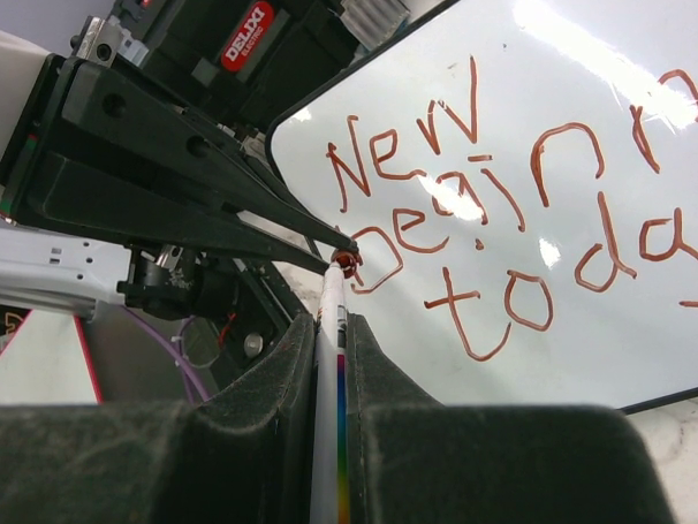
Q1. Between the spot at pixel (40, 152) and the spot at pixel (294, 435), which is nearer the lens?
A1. The spot at pixel (294, 435)

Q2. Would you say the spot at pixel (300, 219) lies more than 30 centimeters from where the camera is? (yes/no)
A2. No

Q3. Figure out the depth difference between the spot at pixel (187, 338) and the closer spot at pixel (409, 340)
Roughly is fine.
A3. 28 centimeters

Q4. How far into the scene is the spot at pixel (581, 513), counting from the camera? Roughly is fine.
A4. 3 centimeters

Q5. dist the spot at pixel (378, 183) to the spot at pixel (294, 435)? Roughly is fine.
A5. 27 centimeters

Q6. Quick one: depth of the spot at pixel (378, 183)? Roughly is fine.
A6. 33 centimeters

